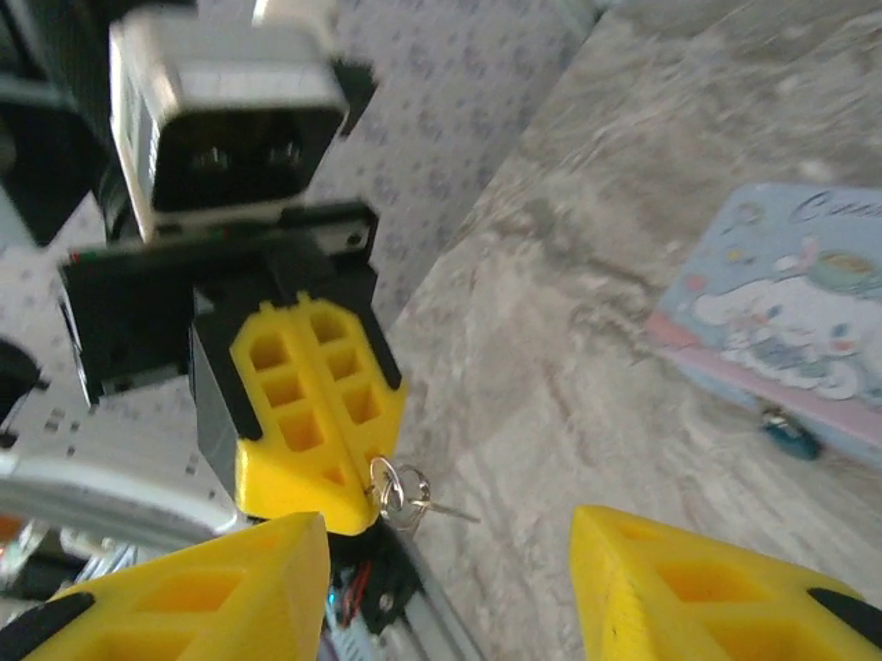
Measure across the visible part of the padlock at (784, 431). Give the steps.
Actual size ≈ 4.2 cm
Opposite edges: (762, 413), (818, 458)
Size in pixels = √((818 - 762)² + (458 - 413)²) = 72 px
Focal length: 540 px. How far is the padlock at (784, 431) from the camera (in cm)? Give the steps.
Distance from the camera = focal length · actual size / size in pixels = 540 · 4.2 / 72 = 31.5 cm
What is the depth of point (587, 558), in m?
0.083
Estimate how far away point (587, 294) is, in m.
0.520
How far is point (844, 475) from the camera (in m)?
0.299
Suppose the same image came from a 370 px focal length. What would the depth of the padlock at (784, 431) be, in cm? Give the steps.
Distance from the camera = focal length · actual size / size in pixels = 370 · 4.2 / 72 = 21.6 cm
